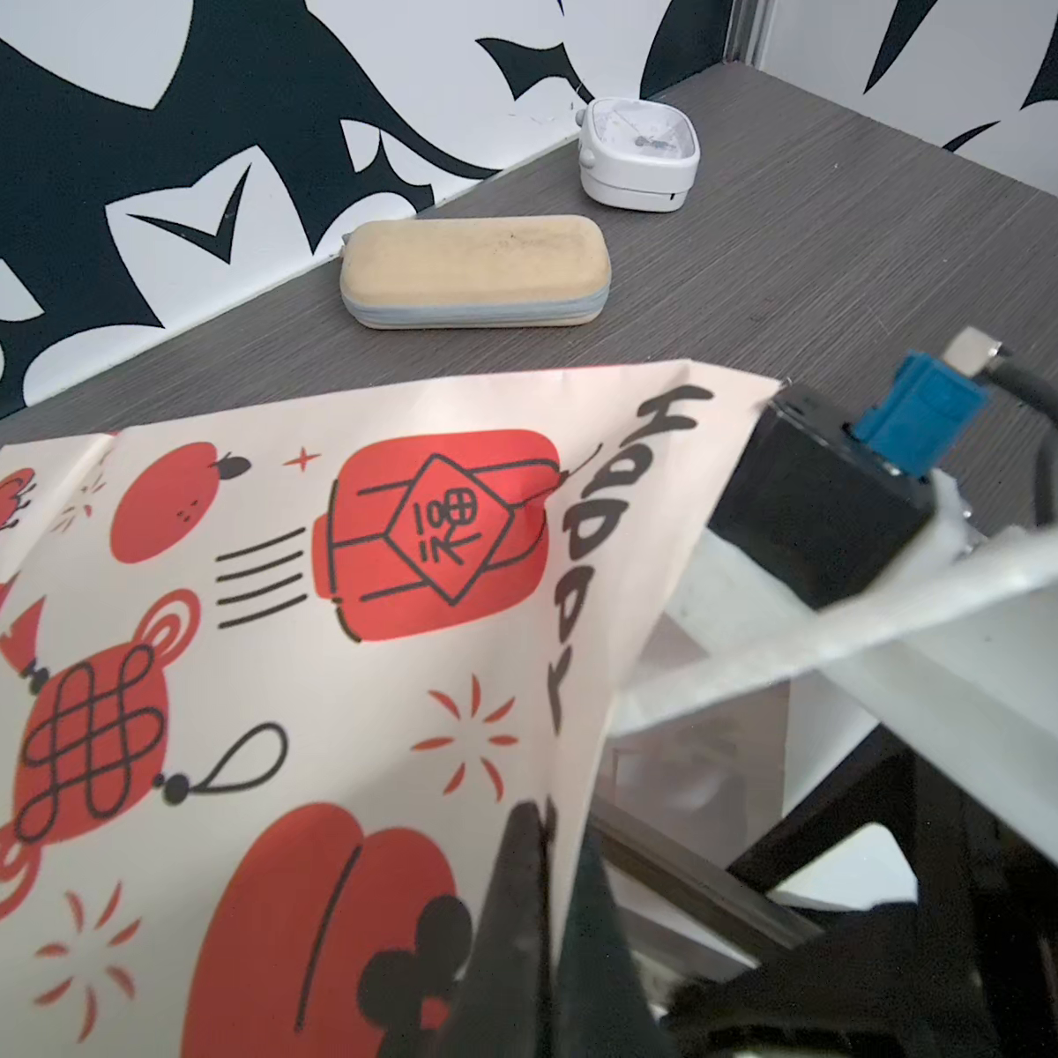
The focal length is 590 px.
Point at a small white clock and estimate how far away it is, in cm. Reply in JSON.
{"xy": [637, 137], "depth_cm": 46.7}
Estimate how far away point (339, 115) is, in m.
0.43
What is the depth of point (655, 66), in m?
0.60
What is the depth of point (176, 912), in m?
0.12
